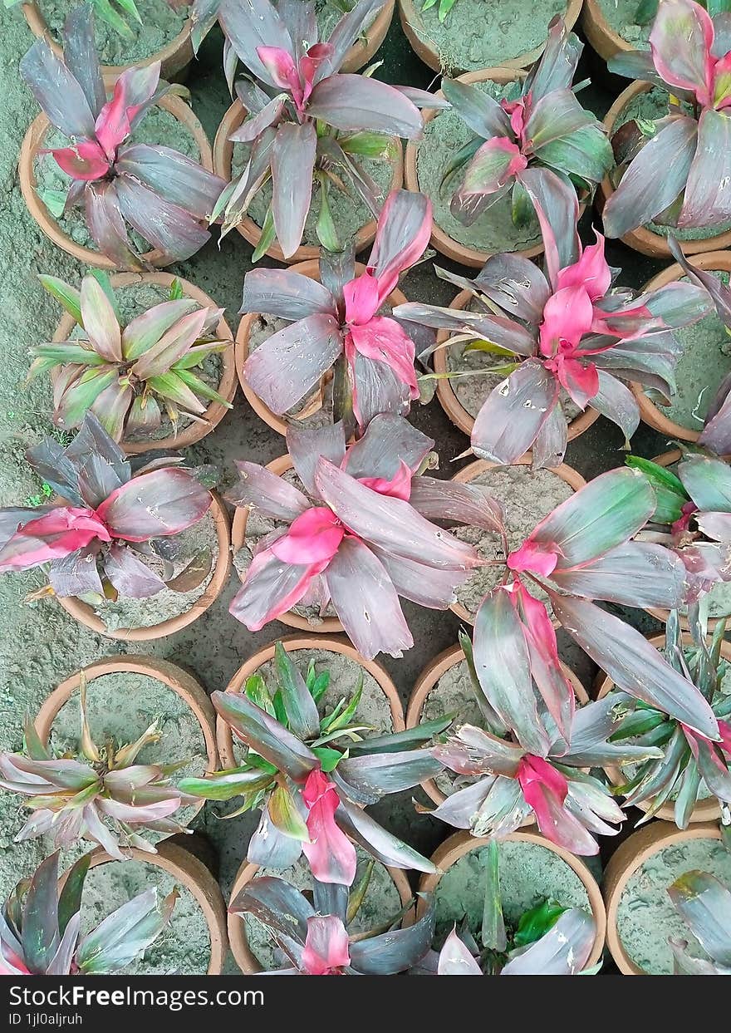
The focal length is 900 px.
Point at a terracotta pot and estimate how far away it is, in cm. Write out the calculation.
Position in the image: (46, 217)
Opposite edges: (32, 215), (201, 130)
Size in pixels = √((201 - 32)² + (215 - 130)²) = 189 px
Real size ≈ 24.0 cm
Distance = focal length × real size / size in pixels = 900 × 24.0 / 189 = 114.3 cm
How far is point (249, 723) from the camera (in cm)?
94.0
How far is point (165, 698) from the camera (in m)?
1.197
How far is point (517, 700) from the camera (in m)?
0.875
